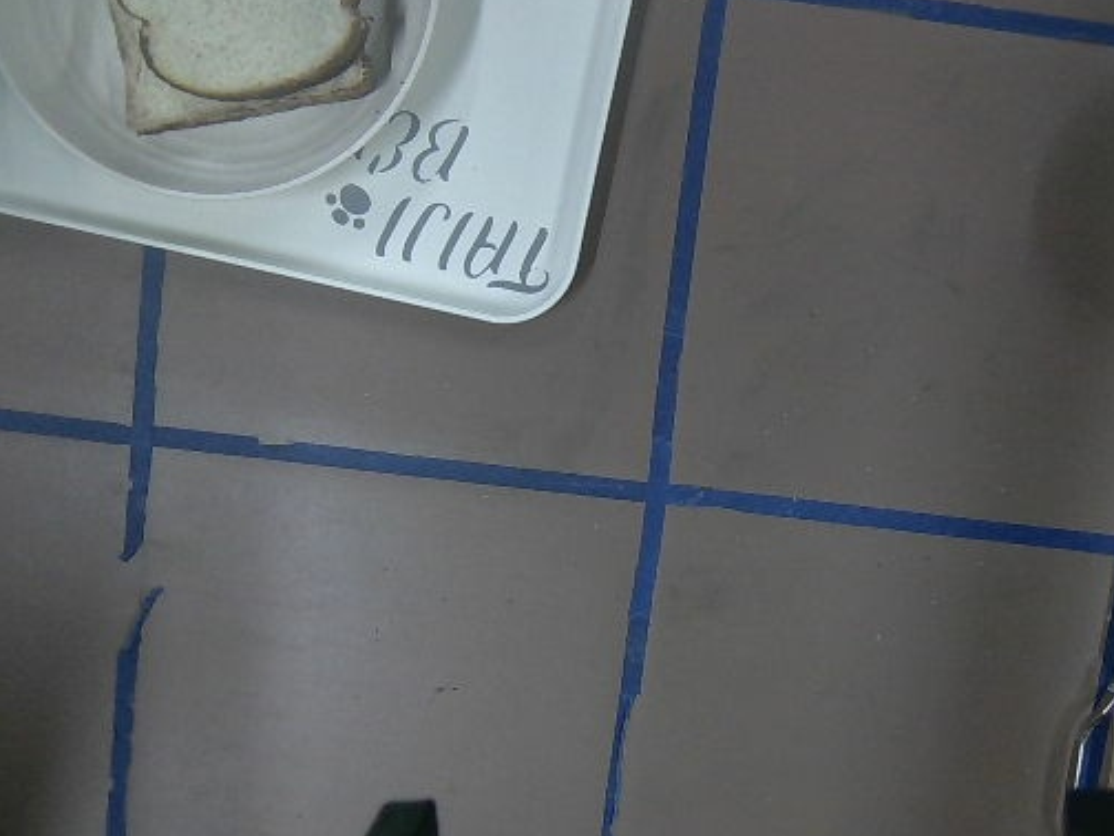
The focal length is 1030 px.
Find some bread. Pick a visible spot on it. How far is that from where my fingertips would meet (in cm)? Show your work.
Where the fingertips would meet: pixel (745, 817), depth ≈ 16.0 cm
Bread: pixel (202, 65), depth ≈ 44.3 cm
Forward = object depth − fingertip depth = 44.3 − 16.0 = 28.3 cm
Right of the fingertips ≈ -21.3 cm
Down from the fingertips ≈ -22.2 cm
Straight-line distance = √(forward² + right² + down²) = √(28.3² + (-21.3)² + (-22.2)²) = 41.8 cm
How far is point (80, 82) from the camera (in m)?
0.47
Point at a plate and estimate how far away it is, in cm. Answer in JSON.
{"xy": [49, 25], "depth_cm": 46.5}
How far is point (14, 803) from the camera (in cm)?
50.2
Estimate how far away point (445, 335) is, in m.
0.48
